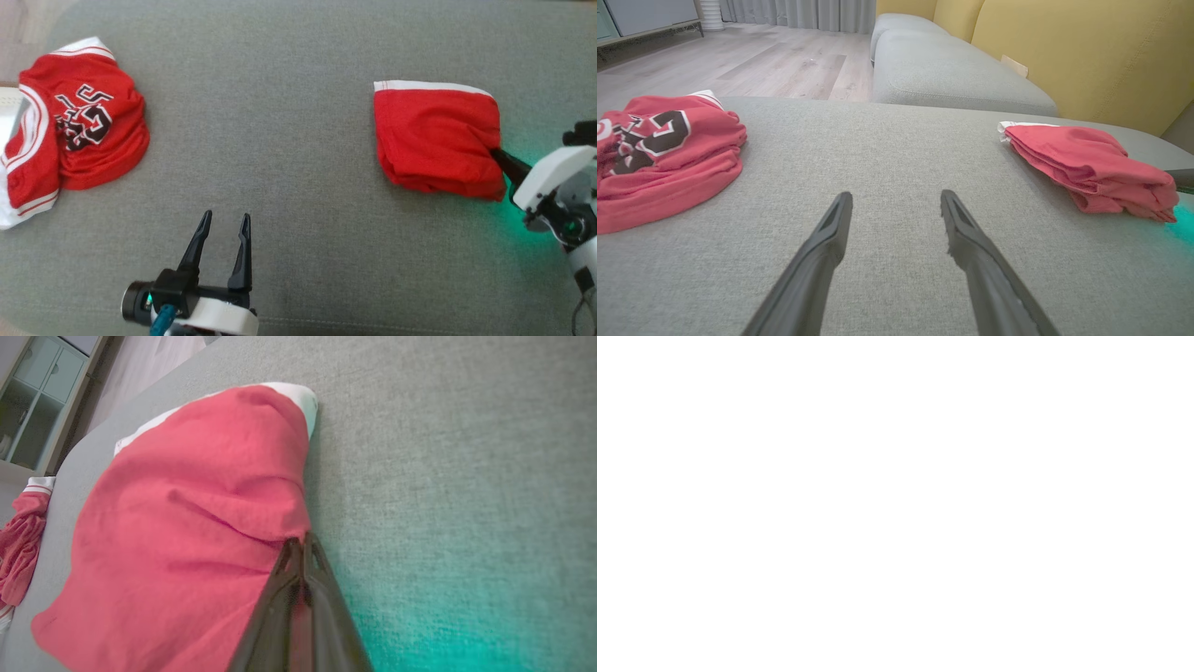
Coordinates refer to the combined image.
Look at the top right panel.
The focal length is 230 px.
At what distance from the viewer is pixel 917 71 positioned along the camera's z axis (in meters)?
0.689

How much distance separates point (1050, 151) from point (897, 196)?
175 mm

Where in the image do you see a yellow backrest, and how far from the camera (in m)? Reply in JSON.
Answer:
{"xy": [1087, 56], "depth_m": 0.649}

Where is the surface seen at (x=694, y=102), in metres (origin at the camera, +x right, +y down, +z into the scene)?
(-0.263, -0.098, 0.287)

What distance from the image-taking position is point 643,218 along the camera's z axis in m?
0.177

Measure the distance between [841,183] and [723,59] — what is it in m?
2.188

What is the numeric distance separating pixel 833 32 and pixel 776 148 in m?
3.575

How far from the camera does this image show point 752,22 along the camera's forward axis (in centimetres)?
311.4

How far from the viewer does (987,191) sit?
247mm

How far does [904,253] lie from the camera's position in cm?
18.6

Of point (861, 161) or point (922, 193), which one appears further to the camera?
point (861, 161)

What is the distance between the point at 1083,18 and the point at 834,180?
0.919m

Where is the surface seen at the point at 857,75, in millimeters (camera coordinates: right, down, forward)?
(-295, -799, 1759)

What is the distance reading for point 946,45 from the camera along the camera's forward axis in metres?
1.029

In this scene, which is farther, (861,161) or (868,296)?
(861,161)

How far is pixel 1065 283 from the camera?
18.3 cm

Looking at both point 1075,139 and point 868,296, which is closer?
point 868,296

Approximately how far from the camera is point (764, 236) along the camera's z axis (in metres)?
0.184
